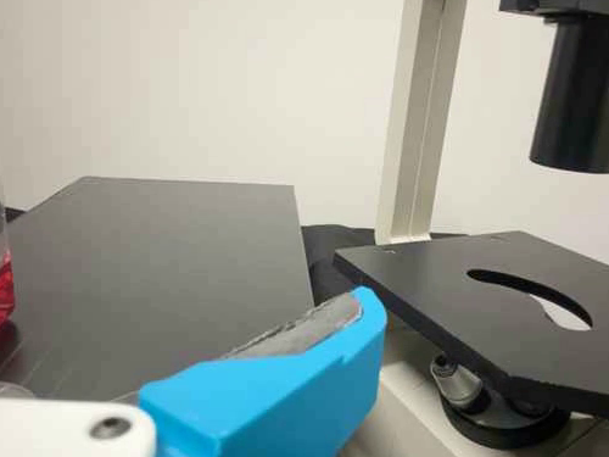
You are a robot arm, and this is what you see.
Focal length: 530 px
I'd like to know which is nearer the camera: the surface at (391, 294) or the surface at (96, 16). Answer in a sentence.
Of the surface at (391, 294) and the surface at (96, 16), nearest the camera position is the surface at (391, 294).
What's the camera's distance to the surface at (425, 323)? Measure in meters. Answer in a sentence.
The camera sees the surface at (425, 323) at a depth of 0.277 m.
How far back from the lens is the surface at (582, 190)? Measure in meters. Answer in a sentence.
The camera's distance to the surface at (582, 190) comes out to 1.010 m.
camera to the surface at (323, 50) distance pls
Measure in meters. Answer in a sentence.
The camera's distance to the surface at (323, 50) comes out to 0.948 m.
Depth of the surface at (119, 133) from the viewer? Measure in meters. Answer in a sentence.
The camera depth at the surface at (119, 133) is 0.995 m.
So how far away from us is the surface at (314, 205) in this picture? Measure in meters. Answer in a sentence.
By my estimate, the surface at (314, 205) is 1.041 m from the camera.
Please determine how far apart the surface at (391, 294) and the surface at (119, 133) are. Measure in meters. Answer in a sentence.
The distance separating the surface at (391, 294) and the surface at (119, 133) is roughly 0.824 m.
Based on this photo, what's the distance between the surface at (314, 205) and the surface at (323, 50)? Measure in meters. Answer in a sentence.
The segment joining the surface at (314, 205) and the surface at (323, 50) has a length of 0.286 m.
